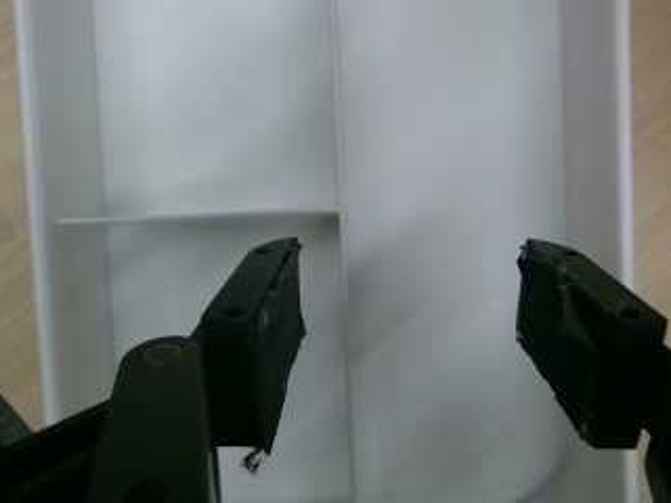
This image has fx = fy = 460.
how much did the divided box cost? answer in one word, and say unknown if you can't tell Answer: unknown
Does the surface at (336, 82) or the surface at (267, 325) sit farther from the camera? Answer: surface at (336, 82)
What depth would a depth sensor at the camera report for the tray seen at (453, 126) in m? Digits only. Answer: 0.146
need distance the tray seen at (453, 126) to the surface at (80, 267)
Give it in m. Digits only. Answer: 0.121
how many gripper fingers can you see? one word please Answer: two
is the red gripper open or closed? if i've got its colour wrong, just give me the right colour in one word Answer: black
